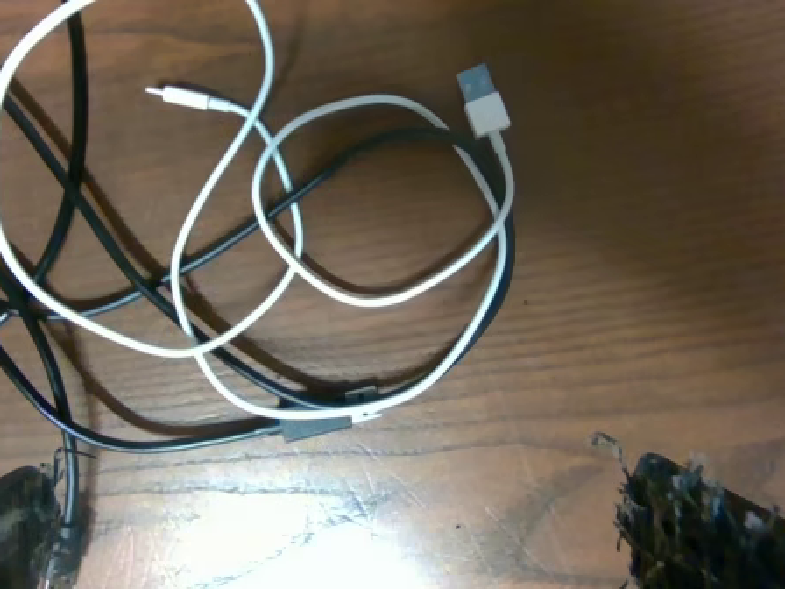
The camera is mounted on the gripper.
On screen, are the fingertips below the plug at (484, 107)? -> yes
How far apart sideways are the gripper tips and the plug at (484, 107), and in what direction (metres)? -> 0.059 metres to the right
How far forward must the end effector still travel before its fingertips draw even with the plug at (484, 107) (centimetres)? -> 15.6 centimetres
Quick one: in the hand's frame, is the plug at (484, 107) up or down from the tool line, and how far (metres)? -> 0.053 metres up
